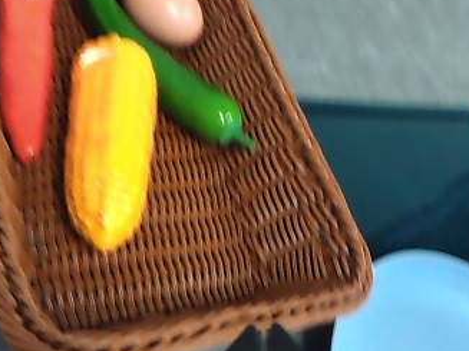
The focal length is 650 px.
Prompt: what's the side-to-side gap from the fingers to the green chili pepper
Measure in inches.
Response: That's 2.3 in to the left.

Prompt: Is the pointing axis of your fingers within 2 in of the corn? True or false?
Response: False.

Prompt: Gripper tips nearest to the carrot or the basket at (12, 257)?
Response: Closer one's the basket.

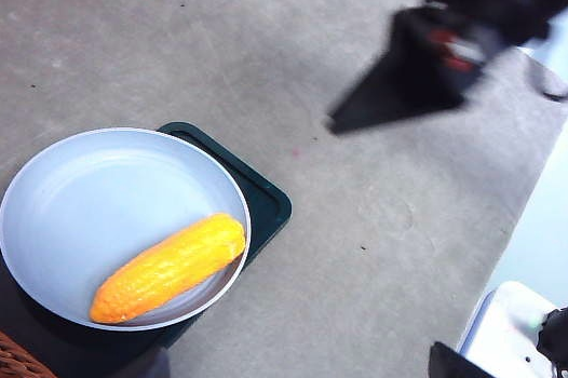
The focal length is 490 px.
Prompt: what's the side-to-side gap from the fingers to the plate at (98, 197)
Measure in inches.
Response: That's 7.4 in to the left.

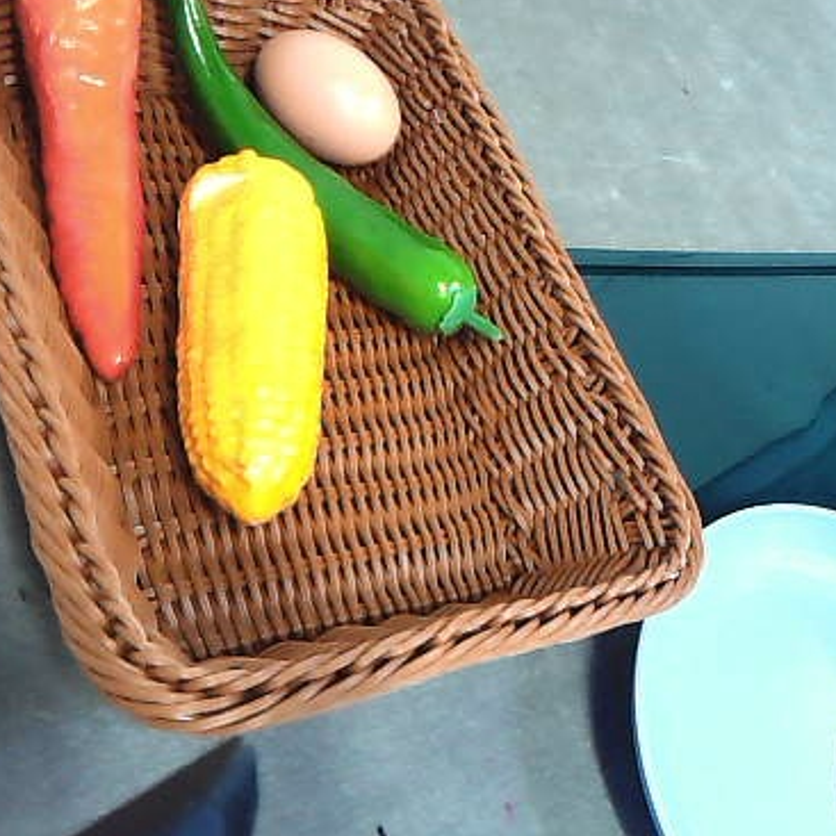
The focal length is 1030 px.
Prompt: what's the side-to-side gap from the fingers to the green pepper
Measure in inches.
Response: That's 3.2 in to the left.

